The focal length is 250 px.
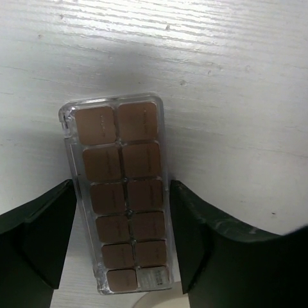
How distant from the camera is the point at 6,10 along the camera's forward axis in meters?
0.110

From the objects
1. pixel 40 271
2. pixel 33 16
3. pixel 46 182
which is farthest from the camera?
pixel 46 182

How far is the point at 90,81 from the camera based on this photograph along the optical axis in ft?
0.412

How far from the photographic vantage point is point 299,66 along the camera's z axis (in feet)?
0.434

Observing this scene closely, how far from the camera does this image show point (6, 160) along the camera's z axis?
0.137 meters

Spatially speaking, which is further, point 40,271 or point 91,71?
point 91,71

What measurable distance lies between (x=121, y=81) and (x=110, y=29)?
25 millimetres

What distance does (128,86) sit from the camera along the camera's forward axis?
0.420 feet

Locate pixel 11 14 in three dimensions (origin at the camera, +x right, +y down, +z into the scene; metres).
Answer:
(-0.066, -0.065, 0.111)

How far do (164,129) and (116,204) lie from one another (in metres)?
0.050

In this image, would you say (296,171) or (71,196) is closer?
(71,196)

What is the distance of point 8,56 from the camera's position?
117 mm

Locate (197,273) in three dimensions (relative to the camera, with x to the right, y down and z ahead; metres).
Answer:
(0.014, 0.039, 0.083)

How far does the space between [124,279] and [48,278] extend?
72 millimetres

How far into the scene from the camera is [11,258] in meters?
0.067

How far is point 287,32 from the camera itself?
126 mm

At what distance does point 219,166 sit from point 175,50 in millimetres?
69
